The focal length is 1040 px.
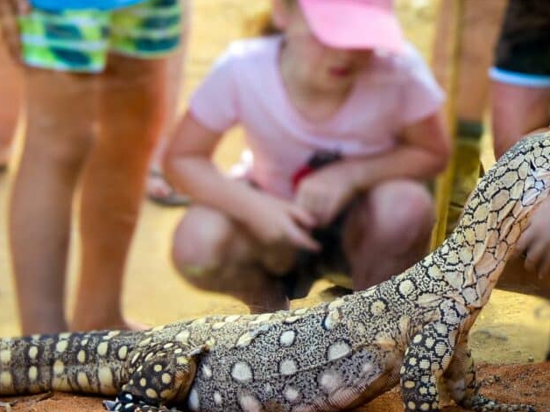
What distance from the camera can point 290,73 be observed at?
5.78 meters

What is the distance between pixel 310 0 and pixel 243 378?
2.19m

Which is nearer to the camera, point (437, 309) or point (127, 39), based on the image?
point (437, 309)

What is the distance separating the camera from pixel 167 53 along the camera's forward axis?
5.89 m

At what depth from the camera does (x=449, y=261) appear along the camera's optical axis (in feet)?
14.1

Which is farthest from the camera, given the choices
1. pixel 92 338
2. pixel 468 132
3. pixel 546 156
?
pixel 468 132

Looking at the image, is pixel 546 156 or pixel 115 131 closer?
pixel 546 156

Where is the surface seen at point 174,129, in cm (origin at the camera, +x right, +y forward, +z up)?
(-57, 591, 43)

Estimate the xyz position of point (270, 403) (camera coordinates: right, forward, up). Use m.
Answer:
(-0.02, 4.55, -0.86)

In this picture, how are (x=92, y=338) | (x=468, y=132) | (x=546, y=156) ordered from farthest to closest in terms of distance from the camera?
(x=468, y=132)
(x=92, y=338)
(x=546, y=156)

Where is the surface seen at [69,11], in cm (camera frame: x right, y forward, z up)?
(-112, 562, 106)

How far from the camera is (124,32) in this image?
568cm

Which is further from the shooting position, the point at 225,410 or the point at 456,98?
the point at 456,98

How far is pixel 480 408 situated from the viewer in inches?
182

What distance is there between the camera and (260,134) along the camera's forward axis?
5846 millimetres

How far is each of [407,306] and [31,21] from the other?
2.71 meters

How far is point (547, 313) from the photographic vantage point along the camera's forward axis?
5.56 metres

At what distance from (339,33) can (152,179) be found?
1.35 metres

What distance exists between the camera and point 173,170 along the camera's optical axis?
19.5 ft

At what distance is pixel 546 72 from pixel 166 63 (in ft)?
7.00

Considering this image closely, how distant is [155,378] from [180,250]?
1550 millimetres

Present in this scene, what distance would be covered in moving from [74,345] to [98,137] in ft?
4.59

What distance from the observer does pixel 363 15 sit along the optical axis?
5683 mm
